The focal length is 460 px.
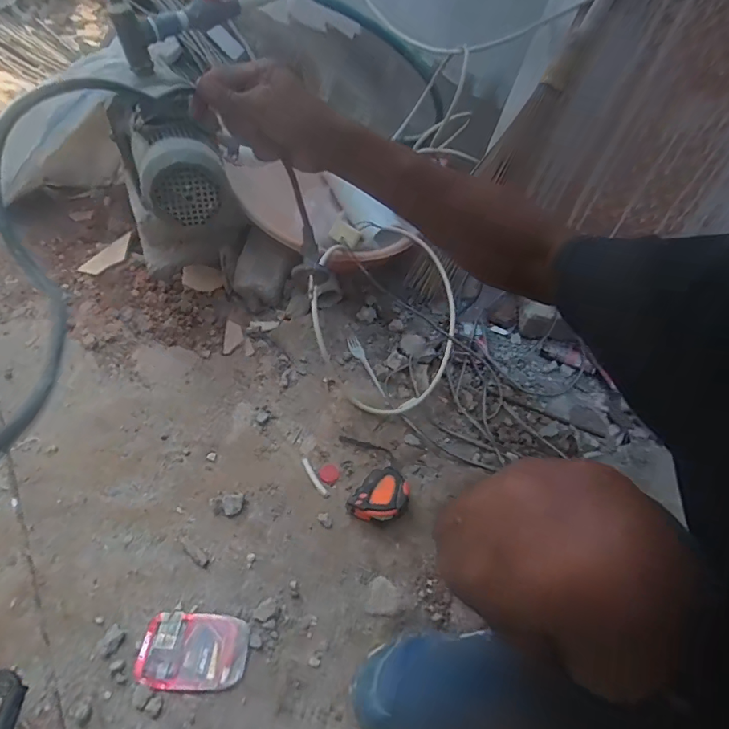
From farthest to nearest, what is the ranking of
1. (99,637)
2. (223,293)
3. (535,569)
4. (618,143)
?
(223,293)
(618,143)
(99,637)
(535,569)

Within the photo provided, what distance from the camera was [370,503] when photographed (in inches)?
26.71

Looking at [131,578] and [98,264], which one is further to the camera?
[98,264]

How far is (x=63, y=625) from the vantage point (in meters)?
0.577

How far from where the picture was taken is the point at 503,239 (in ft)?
1.400

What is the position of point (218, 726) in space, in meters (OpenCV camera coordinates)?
(-0.166, 0.413, 0.529)

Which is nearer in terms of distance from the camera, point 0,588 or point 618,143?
point 0,588

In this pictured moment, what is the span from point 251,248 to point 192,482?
462mm

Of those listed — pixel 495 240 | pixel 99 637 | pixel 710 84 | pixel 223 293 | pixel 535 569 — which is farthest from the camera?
pixel 223 293

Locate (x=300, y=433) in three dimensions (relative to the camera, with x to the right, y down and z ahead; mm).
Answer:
(-108, 116, 786)

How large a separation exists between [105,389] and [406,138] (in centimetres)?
106.3

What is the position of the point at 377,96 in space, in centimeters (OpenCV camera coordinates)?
(4.3, -85.2, 147.3)

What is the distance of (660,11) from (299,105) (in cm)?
68.1

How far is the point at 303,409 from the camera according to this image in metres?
0.812

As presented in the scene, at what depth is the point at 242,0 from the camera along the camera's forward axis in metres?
0.849

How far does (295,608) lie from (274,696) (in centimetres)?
9.7

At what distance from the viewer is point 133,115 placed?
825mm

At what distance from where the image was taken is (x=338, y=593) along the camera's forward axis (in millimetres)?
634

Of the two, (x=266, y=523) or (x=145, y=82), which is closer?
(x=266, y=523)

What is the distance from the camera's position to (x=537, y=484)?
24.8 cm

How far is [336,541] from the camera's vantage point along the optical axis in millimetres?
678

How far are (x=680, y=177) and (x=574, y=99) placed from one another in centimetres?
21.4

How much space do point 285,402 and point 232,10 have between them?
0.735 m
